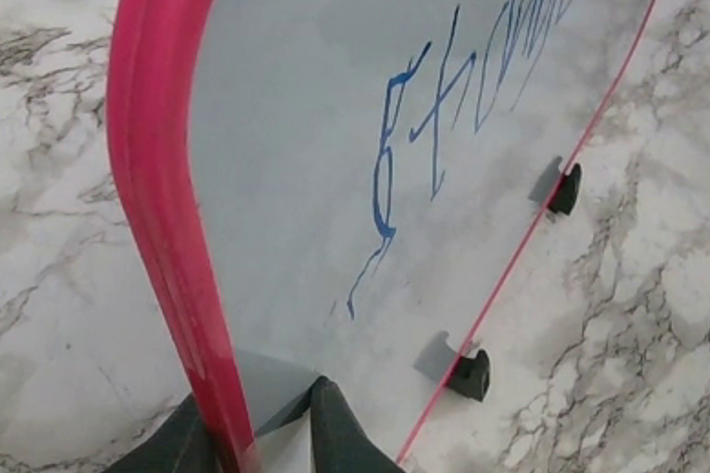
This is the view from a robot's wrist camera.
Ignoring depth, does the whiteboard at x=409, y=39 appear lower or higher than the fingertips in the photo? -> Higher.
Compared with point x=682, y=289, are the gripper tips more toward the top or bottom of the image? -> Bottom.
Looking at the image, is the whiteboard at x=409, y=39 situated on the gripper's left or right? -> Right.
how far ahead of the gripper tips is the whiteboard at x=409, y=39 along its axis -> 0.7 inches.
